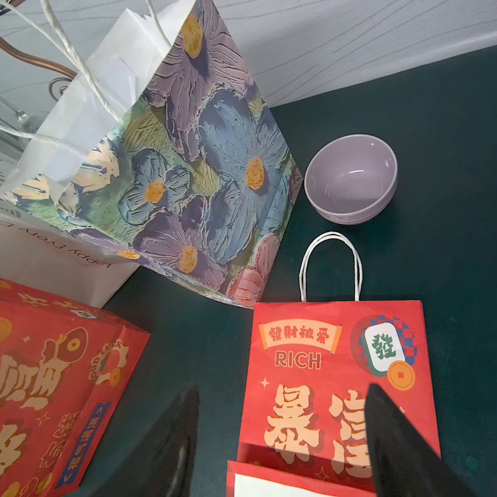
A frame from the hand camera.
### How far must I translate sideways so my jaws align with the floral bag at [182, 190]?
Left by 8.5 cm

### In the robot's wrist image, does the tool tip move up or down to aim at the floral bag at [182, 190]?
Up

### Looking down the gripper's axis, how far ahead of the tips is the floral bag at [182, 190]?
17.7 cm

